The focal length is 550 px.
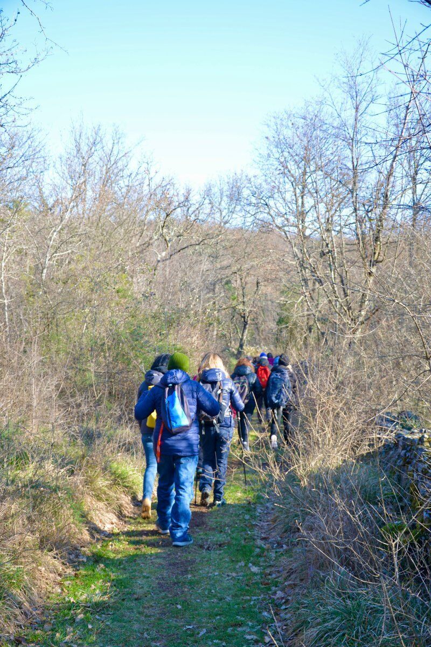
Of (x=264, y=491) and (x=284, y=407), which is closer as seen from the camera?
(x=264, y=491)

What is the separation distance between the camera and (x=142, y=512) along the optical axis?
7.27 m

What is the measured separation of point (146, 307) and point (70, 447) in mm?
5548

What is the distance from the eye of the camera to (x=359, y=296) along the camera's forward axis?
12812mm

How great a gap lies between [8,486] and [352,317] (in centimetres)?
893

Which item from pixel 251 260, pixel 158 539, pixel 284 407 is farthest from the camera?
pixel 251 260

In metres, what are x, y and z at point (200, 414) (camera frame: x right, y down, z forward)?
(-0.20, 1.17, 7.07)

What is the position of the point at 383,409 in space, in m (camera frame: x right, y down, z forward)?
(1.53, 0.78, 5.04)

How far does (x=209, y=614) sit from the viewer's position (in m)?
4.89

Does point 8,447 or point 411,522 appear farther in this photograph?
point 8,447

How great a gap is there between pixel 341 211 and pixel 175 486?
8.34 metres

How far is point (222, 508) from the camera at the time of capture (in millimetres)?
7934

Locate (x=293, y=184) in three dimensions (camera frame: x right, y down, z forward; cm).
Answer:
(209, -371, 1477)

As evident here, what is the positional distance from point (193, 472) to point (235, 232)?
2197cm

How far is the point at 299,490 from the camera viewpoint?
6648mm

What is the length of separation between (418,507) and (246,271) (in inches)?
929

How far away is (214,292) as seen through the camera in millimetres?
25312

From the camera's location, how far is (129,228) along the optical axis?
16.6 metres

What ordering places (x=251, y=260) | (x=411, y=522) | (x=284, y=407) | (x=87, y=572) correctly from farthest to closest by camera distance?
(x=251, y=260) → (x=284, y=407) → (x=87, y=572) → (x=411, y=522)

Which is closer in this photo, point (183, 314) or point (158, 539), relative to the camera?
point (158, 539)

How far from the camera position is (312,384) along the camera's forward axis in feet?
24.8

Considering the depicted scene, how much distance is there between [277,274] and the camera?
65.4 ft

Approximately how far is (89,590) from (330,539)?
89.6 inches
